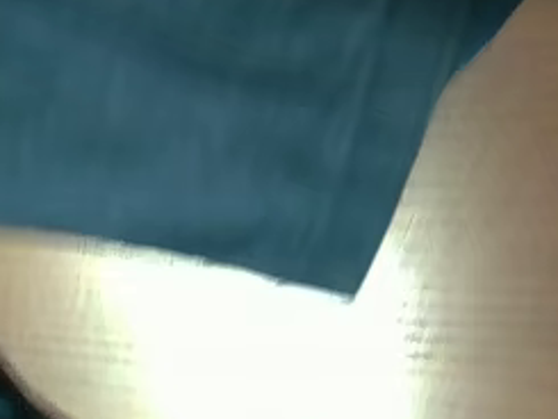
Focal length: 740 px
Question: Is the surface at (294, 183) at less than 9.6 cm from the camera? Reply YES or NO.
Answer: NO.

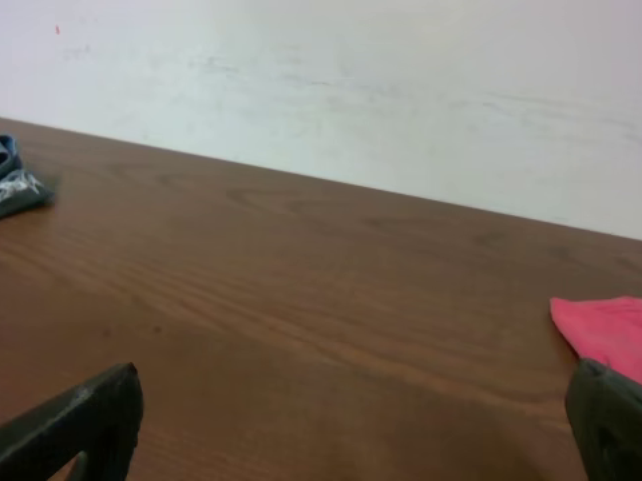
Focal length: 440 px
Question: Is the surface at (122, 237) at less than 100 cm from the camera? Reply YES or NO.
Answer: YES.

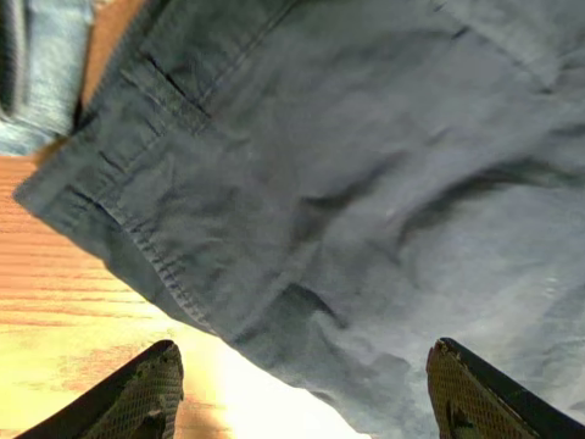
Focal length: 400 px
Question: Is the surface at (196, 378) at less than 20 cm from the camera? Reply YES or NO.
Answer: NO.

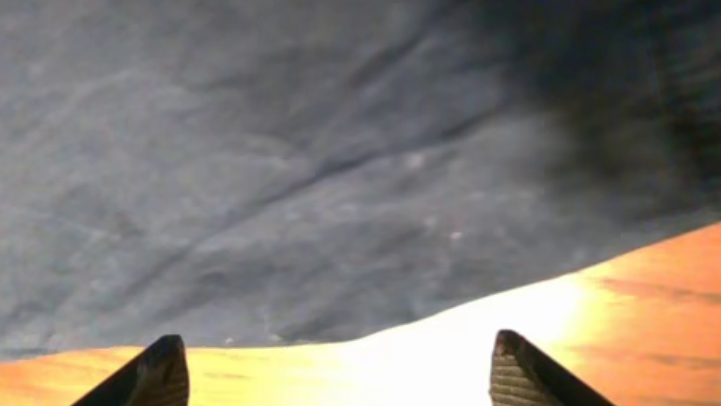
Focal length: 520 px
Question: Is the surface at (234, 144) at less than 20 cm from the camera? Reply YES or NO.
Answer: YES.

